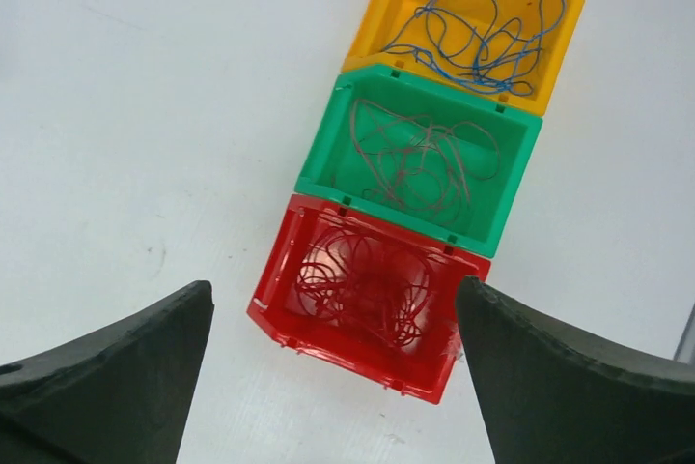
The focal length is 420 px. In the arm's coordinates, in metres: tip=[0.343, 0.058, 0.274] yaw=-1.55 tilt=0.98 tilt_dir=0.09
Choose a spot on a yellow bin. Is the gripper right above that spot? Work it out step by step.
Yellow bin: pixel (426, 38)
Spot straight below the gripper: (362, 278)
Error right in the image ≈ 0.065 m
Error up in the image ≈ 0.241 m
Image right, in the arm's axes = (cos(yaw), sin(yaw)) = (cos(-1.55), sin(-1.55)) = (0.021, -1.000)
Image up, in the arm's axes = (-sin(yaw), cos(yaw)) = (1.000, 0.021)
Move = error right × image right + error up × image up = 0.065 × (0.021, -1.000) + 0.241 × (1.000, 0.021) = (0.242, -0.060) m
New position = tip + move = (0.343, 0.058) + (0.242, -0.060) = (0.585, -0.002) m
Distance to move = √(0.242² + (-0.060)²) = 0.249 m
Lined up (within 0.02 m)? 0.249 ≥ 0.02, so no
